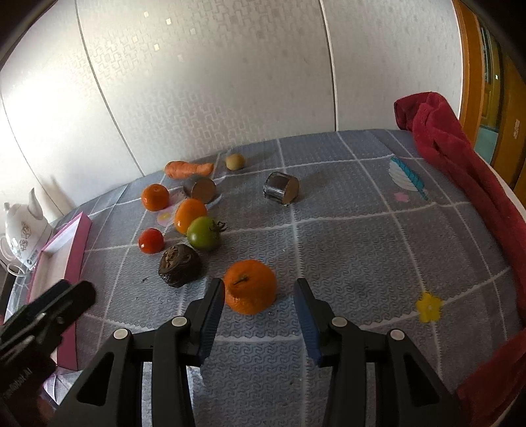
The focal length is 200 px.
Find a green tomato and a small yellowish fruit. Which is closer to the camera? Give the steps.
Green tomato: pixel (203, 233), depth ≈ 18.1 cm
Small yellowish fruit: pixel (234, 160), depth ≈ 27.4 cm
Compare the depths: 18.1 < 27.4
Closer: green tomato
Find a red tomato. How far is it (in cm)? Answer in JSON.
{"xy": [150, 240], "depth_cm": 20.1}
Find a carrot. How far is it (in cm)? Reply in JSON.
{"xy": [178, 169], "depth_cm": 29.2}
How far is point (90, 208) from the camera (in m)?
0.36
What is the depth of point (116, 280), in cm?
19.8
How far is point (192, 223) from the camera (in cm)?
18.6
